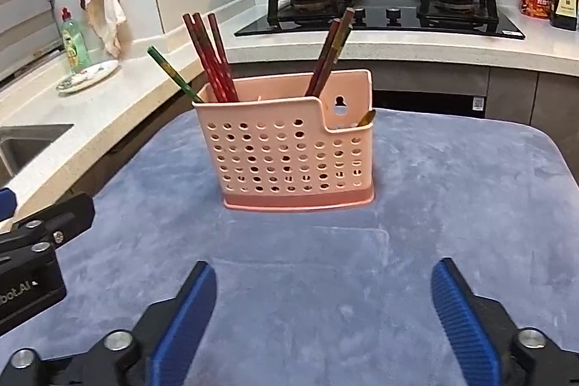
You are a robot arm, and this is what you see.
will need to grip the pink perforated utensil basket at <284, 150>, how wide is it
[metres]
It measures about 0.180 m.
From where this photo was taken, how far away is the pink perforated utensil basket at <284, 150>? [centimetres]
Somewhere near 37.9 cm.
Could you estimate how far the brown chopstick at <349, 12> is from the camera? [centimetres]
27.8 cm from the camera.
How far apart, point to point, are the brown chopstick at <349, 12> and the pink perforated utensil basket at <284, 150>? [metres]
Roughly 0.160 m.
